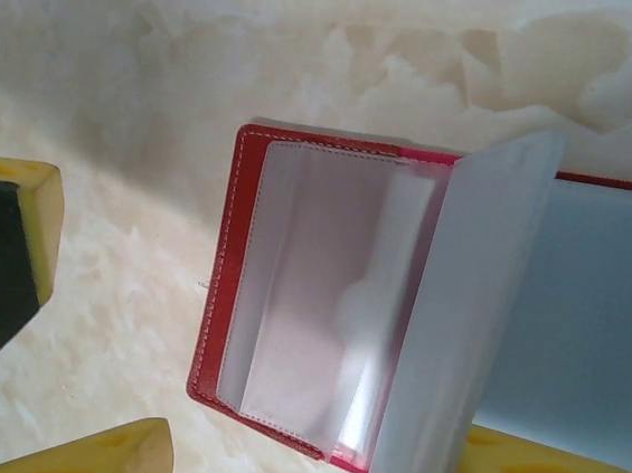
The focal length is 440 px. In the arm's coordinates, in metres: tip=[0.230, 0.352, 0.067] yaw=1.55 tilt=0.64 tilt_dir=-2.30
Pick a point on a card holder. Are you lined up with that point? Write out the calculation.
Card holder: at (216, 337)
Where the gripper would land, going straight down: (379, 374)
Offset right in the picture ≈ -0.066 m
Offset up in the picture ≈ 0.006 m
Picture right, in the arm's axes = (cos(yaw), sin(yaw)) = (cos(1.55), sin(1.55)) = (0.021, 1.000)
Picture up, in the arm's axes = (-sin(yaw), cos(yaw)) = (-1.000, 0.021)
Move = offset right × picture right + offset up × picture up = -0.066 × (0.021, 1.000) + 0.006 × (-1.000, 0.021) = (-0.007, -0.066) m
Goal = tip + move = (0.230, 0.352) + (-0.007, -0.066) = (0.223, 0.286) m
Length of the move = √((-0.007)² + (-0.066)²) = 0.066 m
Lined up (within 0.02 m)? 0.066 ≥ 0.02, so no
